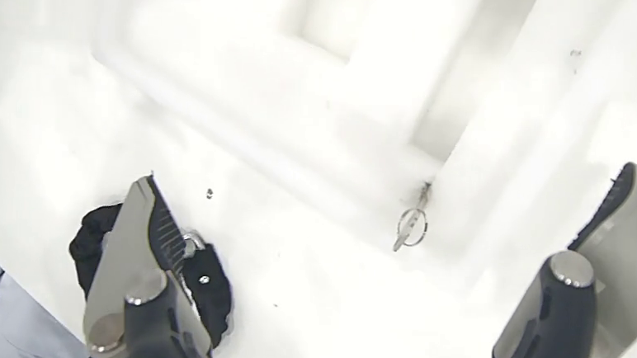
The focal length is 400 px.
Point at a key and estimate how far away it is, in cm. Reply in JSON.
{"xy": [409, 226], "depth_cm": 21.8}
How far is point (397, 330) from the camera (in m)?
0.281
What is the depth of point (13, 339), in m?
0.635
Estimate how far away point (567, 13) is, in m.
0.172
